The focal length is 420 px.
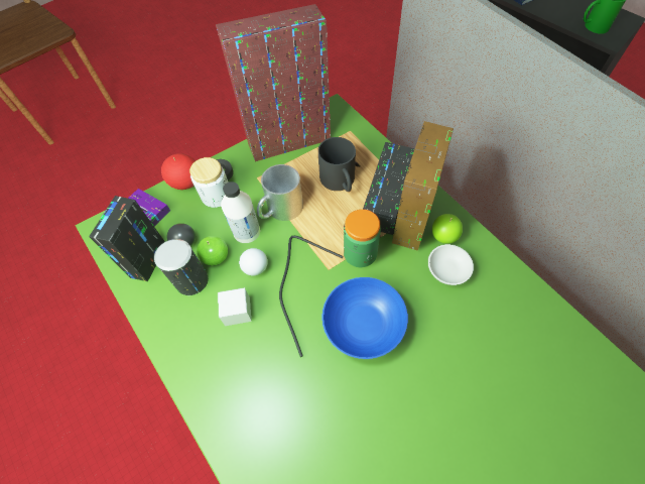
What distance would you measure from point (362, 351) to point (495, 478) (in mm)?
310

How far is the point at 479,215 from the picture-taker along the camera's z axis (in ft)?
4.304

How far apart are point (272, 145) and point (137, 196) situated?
1.072 feet

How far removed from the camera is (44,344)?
1.848 metres

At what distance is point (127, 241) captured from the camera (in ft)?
2.676

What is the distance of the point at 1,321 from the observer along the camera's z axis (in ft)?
6.270

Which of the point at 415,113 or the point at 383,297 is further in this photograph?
the point at 415,113

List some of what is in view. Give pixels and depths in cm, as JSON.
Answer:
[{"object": "box", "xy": [128, 238], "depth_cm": 81.7}, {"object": "can", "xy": [181, 266], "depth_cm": 79.0}]

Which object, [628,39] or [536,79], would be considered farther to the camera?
[628,39]

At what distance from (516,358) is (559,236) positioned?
1.479ft

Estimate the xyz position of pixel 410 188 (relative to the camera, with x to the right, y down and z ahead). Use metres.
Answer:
(0.161, -0.098, 0.751)

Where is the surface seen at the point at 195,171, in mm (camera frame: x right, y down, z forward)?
(-269, -150, 927)

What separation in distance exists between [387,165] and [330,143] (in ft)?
0.479

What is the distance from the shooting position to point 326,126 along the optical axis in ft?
3.452

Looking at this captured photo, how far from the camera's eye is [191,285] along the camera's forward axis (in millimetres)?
854

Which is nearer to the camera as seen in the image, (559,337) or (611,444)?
(611,444)

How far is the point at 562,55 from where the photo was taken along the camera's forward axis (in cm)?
80.7

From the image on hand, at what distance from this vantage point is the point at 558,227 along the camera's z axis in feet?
3.456
